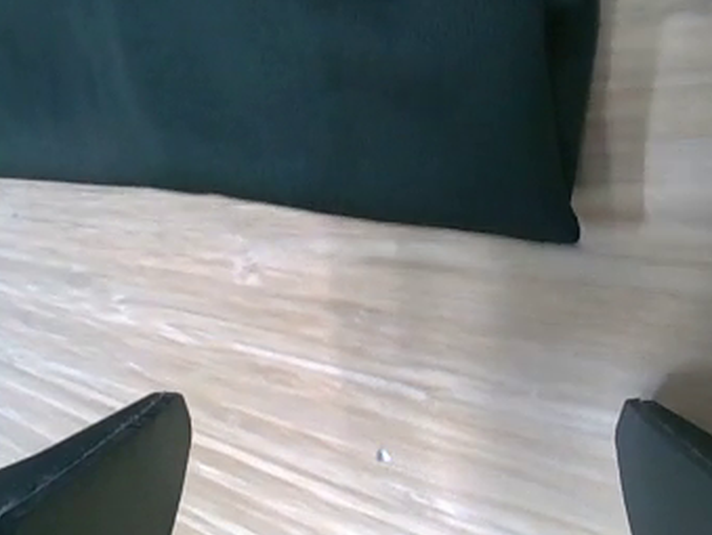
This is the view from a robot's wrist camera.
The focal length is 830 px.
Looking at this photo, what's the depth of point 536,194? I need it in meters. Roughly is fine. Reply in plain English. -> The estimated depth of point 536,194 from the camera is 0.15m.
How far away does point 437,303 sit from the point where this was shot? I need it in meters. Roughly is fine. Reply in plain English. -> From where the picture was taken, point 437,303 is about 0.18m away.
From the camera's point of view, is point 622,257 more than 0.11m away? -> yes
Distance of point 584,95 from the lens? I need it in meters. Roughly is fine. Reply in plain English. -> From the lens, point 584,95 is about 0.14m away.
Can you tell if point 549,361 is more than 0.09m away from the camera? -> yes
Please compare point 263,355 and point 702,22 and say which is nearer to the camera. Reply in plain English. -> Comparing how far point 263,355 and point 702,22 are from the camera, the nearer is point 702,22.
